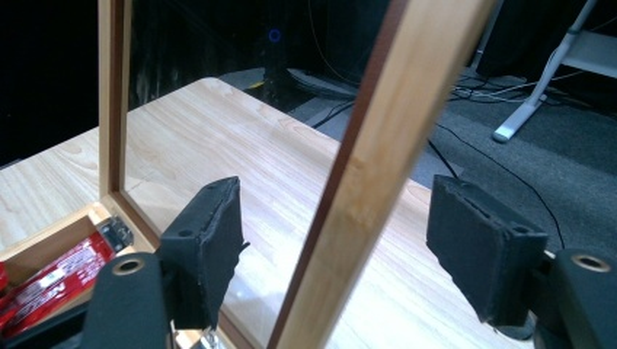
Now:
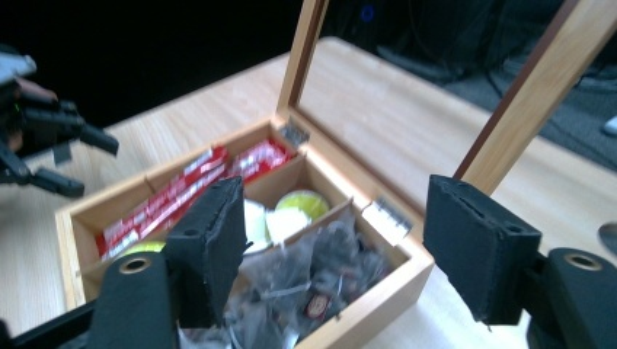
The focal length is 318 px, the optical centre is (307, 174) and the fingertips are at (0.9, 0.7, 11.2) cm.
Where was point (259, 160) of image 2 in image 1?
[70, 273]
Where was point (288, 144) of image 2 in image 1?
[111, 247]
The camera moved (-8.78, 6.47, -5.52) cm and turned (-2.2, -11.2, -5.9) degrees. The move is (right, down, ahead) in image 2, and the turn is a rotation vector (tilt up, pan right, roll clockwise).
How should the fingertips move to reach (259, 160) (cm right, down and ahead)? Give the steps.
Same point in image 1: (70, 273)
Lens distortion: small
Corrected for the turn = (70, 273) rotated by (2.2, 11.2, 5.9) degrees = (150, 231)
Shift in x = 150 − 259 = -109 px
Pixels from centre = 150 − 307 = -157 px
Depth = (focal length × move right − pixels from centre × move ahead) / shift = (318 × (-8.78) − (-157) × (-5.52)) / (-109) = (-2792.04 − 866.64) / (-109) = -3658.68 / (-109) = 33.6 cm
Right of the camera = (x − centre x) × depth / focal length = (259 − 307) × 33.6 / 318 = -5.1 cm
Down from the camera = (y − centre y) × depth / focal length = (160 − 174) × 33.6 / 318 = -1.5 cm
From the fingertips = (right, down, depth) − fingertips = (-5.1, -1.5, 33.6) − (0.9, 0.7, 11.2) = (-6.0, -2.2, 22.4) cm
Between the fingers? no
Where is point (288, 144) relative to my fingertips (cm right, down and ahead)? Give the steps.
Same point in image 1: (111, 247)
Lens distortion: small
Corrected for the turn = (111, 247) rotated by (2.2, 11.2, 5.9) degrees = (184, 213)
Shift in x = 184 − 288 = -104 px
Pixels from centre = 184 − 307 = -123 px
Depth = (focal length × move right − pixels from centre × move ahead) / shift = (318 × (-8.78) − (-123) × (-5.52)) / (-104) = (-2792.04 − 678.96) / (-104) = -3471 / (-104) = 33.4 cm
Right of the camera = (x − centre x) × depth / focal length = (288 − 307) × 33.4 / 318 = -2.0 cm
Down from the camera = (y − centre y) × depth / focal length = (144 − 174) × 33.4 / 318 = -3.2 cm
From the fingertips = (right, down, depth) − fingertips = (-2.0, -3.2, 33.4) − (0.9, 0.7, 11.2) = (-2.9, -3.9, 22.2) cm
Between the fingers? no
